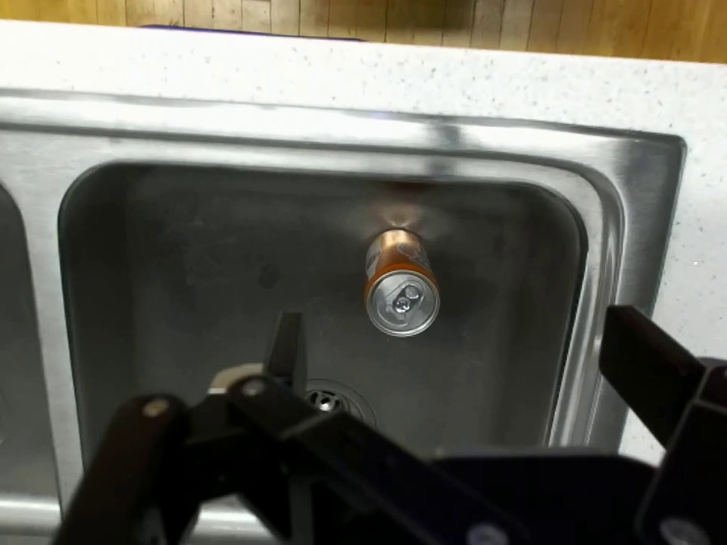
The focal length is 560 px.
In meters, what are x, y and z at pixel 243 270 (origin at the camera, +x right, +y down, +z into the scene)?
(-0.109, -0.002, 0.500)

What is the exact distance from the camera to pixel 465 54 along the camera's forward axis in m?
0.344

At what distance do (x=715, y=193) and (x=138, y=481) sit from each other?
0.406 meters

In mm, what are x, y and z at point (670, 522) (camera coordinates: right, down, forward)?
(40, 32, 73)

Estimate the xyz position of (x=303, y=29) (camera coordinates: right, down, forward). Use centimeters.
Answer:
(-13.1, -52.5, 119.9)

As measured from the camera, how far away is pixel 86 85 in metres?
0.342

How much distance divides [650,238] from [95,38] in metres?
0.372

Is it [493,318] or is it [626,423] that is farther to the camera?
[493,318]

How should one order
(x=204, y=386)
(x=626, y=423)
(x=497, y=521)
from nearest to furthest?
(x=497, y=521), (x=626, y=423), (x=204, y=386)

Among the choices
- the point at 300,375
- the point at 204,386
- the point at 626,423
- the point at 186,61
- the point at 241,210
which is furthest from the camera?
the point at 204,386

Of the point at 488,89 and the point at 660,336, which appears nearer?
the point at 660,336

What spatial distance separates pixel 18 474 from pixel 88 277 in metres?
0.361

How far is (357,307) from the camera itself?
0.516 meters

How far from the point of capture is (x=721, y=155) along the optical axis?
371mm

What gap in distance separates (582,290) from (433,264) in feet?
0.490

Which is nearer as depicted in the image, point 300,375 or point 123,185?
point 300,375

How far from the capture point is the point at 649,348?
138mm

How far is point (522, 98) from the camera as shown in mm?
352

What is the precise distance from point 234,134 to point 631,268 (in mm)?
271

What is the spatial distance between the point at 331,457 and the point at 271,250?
41.7 centimetres

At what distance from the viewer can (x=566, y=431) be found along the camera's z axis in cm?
40.9

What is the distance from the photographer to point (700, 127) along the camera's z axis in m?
0.365

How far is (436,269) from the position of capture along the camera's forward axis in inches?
19.81
